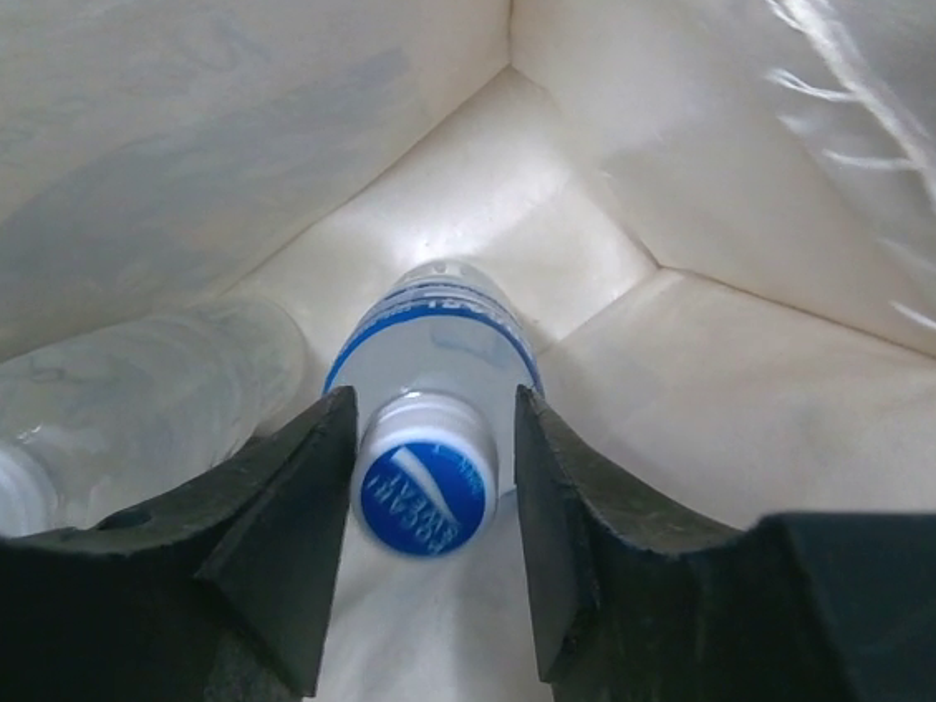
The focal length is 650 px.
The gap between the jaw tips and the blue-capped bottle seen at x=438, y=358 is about 13 millimetres.
